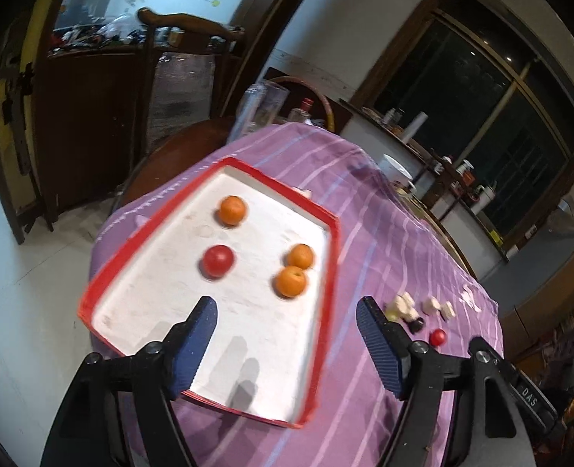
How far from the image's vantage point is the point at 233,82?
139.1cm

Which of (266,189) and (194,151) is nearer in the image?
(266,189)

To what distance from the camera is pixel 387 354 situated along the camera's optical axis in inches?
2.89

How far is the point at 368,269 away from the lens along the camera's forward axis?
357 millimetres

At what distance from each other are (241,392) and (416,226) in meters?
0.617

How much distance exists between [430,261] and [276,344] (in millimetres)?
464

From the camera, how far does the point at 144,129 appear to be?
0.513 m

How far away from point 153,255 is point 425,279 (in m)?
0.495

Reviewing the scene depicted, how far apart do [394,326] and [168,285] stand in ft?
0.632

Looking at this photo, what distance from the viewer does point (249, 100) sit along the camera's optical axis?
15.90 inches

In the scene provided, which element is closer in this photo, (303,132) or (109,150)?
(303,132)

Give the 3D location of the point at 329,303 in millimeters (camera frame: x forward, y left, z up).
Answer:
(246, -46, -77)

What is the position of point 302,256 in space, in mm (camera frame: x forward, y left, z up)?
(270, -18, -27)

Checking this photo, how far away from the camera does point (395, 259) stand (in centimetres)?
42.6

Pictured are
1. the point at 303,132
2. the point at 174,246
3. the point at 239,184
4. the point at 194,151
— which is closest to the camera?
the point at 174,246

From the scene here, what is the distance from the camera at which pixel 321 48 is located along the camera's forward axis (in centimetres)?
135.8

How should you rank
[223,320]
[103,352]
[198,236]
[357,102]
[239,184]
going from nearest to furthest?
[103,352] < [223,320] < [198,236] < [239,184] < [357,102]

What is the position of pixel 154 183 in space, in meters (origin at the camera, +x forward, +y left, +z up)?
(0.307, 0.200, 0.076)

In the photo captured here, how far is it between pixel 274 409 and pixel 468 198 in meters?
1.905

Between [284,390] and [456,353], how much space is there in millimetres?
376

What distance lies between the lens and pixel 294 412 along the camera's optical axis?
0.163 meters

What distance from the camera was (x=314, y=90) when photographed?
151.4 cm

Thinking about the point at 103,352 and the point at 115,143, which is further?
the point at 115,143
